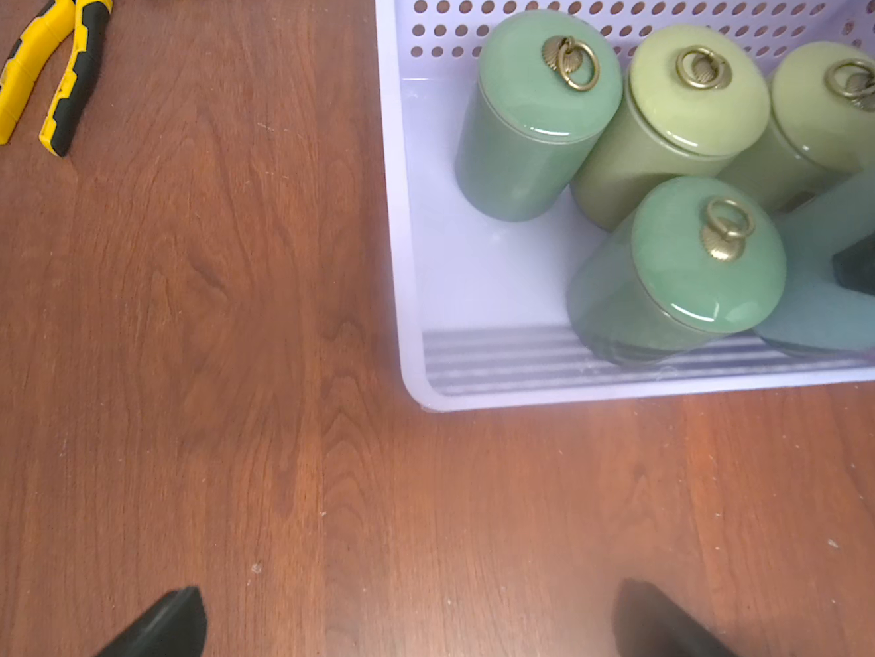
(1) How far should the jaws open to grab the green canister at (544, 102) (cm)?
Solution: 7
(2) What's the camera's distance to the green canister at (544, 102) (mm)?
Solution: 232
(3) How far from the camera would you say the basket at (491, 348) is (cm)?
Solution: 29
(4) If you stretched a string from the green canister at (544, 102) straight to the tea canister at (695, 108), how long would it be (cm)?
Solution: 8
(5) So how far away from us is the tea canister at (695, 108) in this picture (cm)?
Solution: 23
